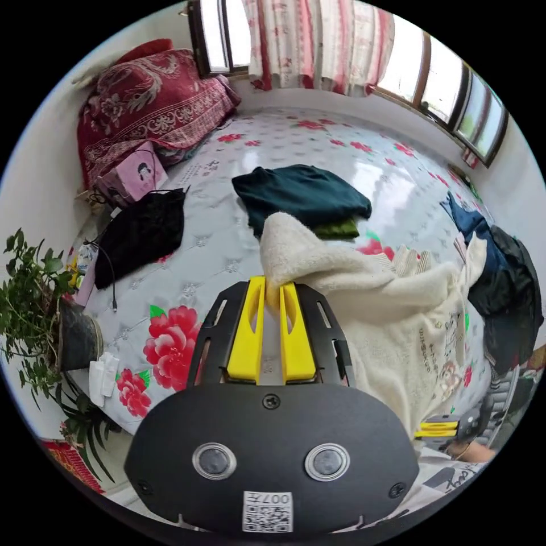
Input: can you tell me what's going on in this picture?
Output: a black gripper with yellow fingers is at a cream fleecy garment, with other dark clothes spread around on a flowery surface near some windows and a potted plant.
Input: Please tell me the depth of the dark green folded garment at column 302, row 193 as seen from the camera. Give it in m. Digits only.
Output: 0.379
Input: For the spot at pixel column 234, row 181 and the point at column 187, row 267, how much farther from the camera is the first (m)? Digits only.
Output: 0.058
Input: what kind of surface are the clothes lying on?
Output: a shiny white surface with red flowers
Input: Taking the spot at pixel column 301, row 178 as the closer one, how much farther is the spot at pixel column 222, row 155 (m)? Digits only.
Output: 0.147
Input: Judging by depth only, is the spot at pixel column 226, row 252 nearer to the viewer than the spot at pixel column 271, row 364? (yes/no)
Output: No.
